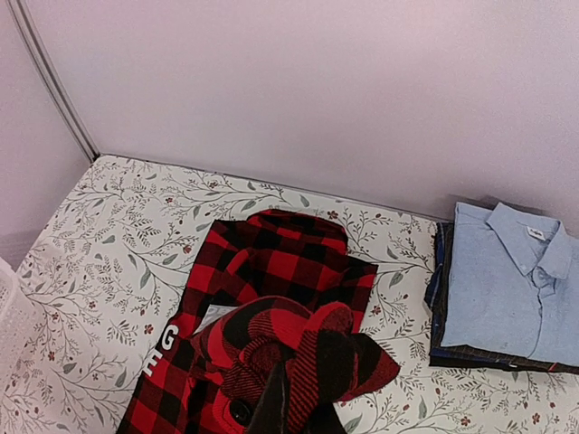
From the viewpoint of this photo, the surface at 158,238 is 51.9 cm away.
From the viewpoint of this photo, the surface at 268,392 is 7.3 cm away.
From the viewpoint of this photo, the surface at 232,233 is 47.8 cm away.
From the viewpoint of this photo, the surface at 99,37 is 41.6 cm away.
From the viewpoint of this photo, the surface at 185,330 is 39.5 cm away.
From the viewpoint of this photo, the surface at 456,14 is 26.1 cm away.
